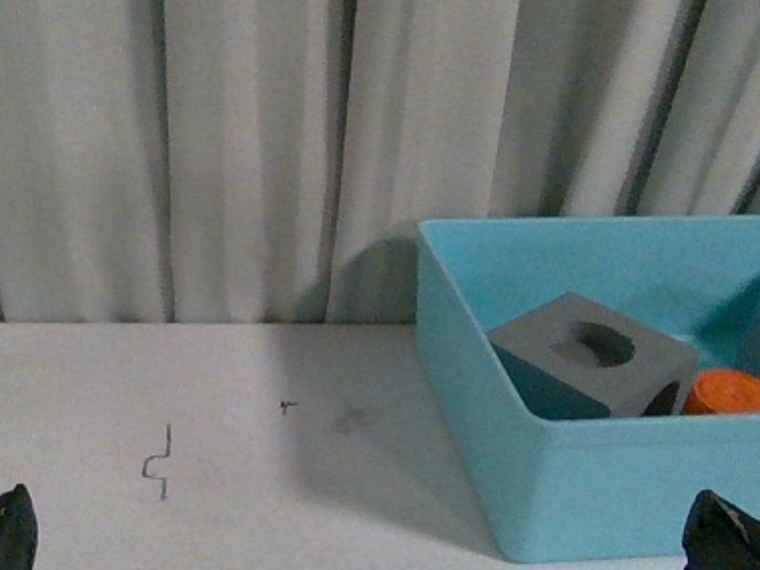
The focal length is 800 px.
In the pointing direction, the distance still to close between the jaws and the blue box at (576,488) is twenty-three centimetres.
In the pointing direction, the distance still to close between the jaws and the square-recessed gray cube at (580,360) is thirty-two centimetres.
Measured left/right from the fingertips, the blue box at (576,488) sits fourteen centimetres right.
With respect to the gripper tips, the lateral displacement of the square-recessed gray cube at (580,360) is seventeen centimetres right.
